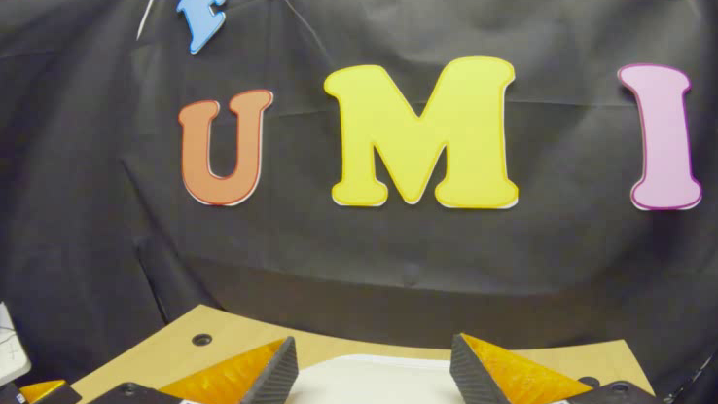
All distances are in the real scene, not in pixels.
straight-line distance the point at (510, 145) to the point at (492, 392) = 485mm
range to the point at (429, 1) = 478mm
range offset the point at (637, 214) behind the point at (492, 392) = 295mm
